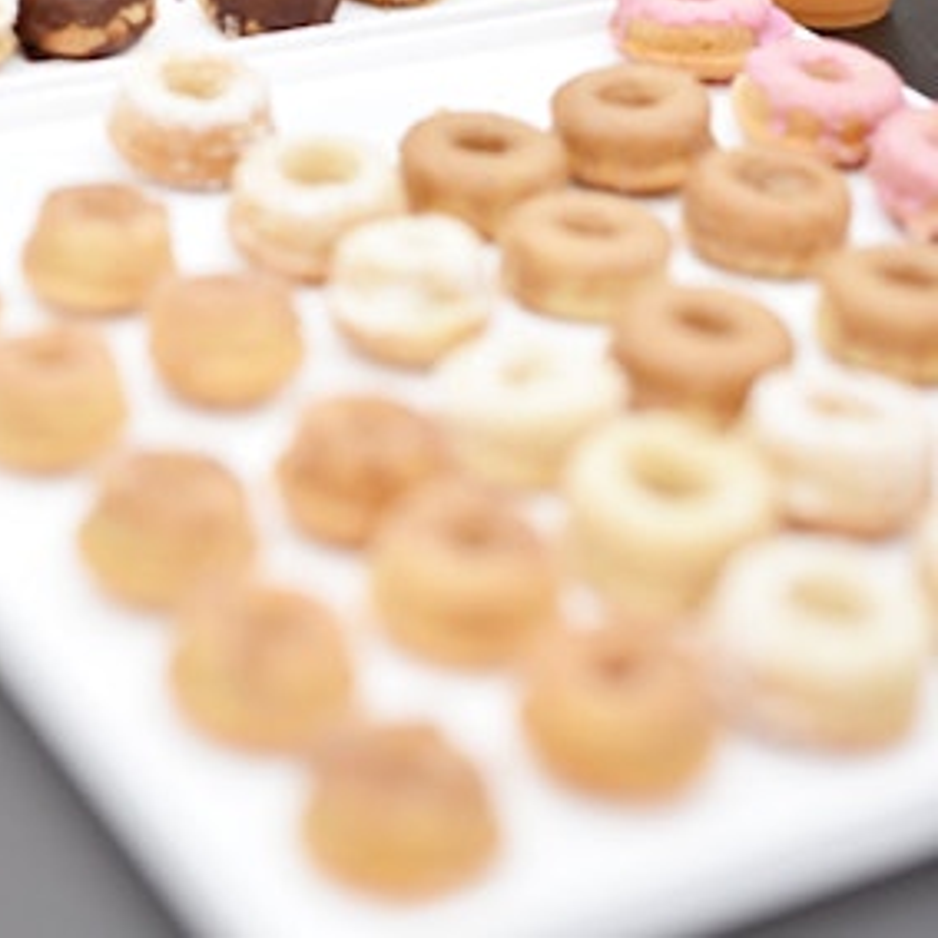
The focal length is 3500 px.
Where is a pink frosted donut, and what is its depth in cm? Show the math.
Position in the image: (817, 97)
Opposite edges: (734, 87), (899, 104)
Size in pixels = √((899 − 734)² + (104 − 87)²) = 166 px
Actual size ≈ 4.7 cm
Depth = focal length × actual size / size in pixels = 3500 × 4.7 / 166 = 99.1 cm
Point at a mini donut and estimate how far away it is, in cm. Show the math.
Position in the image: (664, 508)
Opposite edges: (575, 568), (754, 449)
Size in pixels = √((754 − 575)² + (568 − 449)²) = 215 px
Actual size ≈ 4.9 cm
Depth = focal length × actual size / size in pixels = 3500 × 4.9 / 215 = 79.8 cm
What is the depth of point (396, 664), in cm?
78.0
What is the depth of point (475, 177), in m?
0.927
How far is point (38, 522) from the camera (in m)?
0.818
